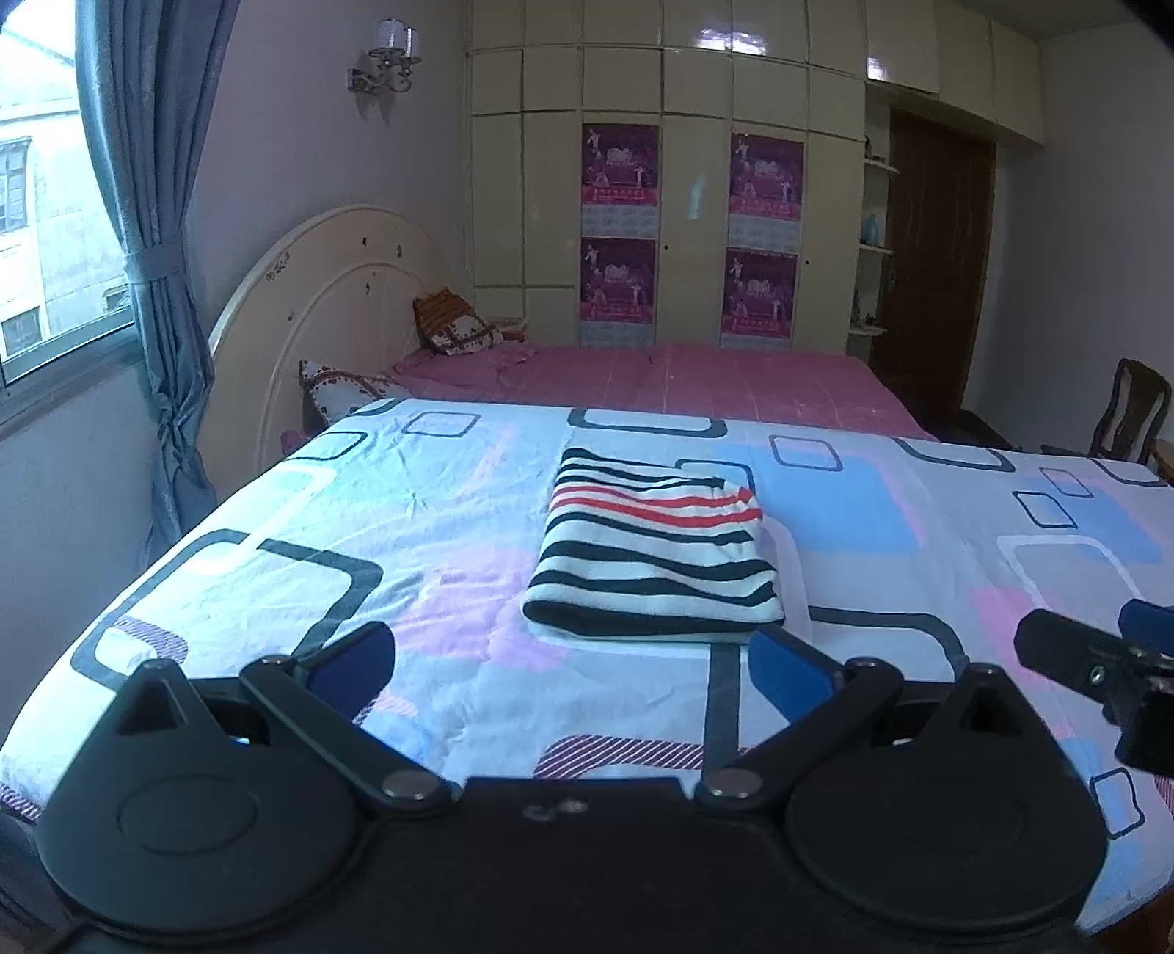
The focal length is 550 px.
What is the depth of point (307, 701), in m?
0.076
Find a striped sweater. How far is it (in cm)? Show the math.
Pixel: (650, 551)
Edge pixels: (545, 534), (775, 583)
Apparent size = sqrt((775 - 545)**2 + (583 - 534)**2) = 235 px
Actual size ~ 20.1 cm
Distance = focal length * actual size / apparent size = 550 * 20.1 / 235 = 47.0 cm
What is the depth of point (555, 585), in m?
0.433
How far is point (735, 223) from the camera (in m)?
2.400
